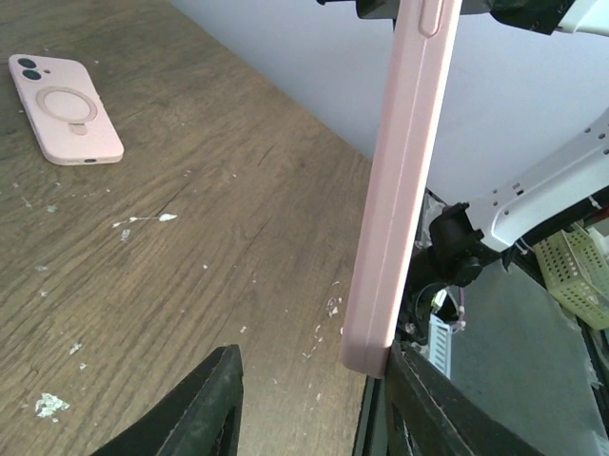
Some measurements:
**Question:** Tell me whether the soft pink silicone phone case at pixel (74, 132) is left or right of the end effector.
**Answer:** left

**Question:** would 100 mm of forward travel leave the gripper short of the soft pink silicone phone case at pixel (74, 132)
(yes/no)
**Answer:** yes

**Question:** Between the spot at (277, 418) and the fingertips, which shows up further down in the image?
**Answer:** the spot at (277, 418)

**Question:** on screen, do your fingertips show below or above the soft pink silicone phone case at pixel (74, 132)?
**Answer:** below

